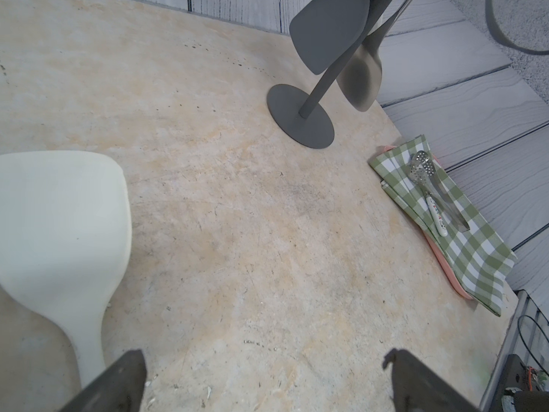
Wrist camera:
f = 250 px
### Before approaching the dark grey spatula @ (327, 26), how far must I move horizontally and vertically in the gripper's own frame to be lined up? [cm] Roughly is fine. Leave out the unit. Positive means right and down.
8, -14

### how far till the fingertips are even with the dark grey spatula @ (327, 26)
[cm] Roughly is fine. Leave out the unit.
31

